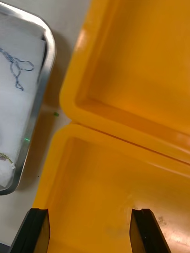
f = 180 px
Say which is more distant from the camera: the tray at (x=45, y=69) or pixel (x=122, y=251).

pixel (x=122, y=251)

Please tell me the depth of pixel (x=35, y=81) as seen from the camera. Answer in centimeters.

24.7

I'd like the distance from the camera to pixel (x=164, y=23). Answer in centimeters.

22.4

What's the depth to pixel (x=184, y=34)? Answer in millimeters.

225

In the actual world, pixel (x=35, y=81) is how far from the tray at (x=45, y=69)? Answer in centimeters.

3.4

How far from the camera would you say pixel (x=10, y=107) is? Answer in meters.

0.260

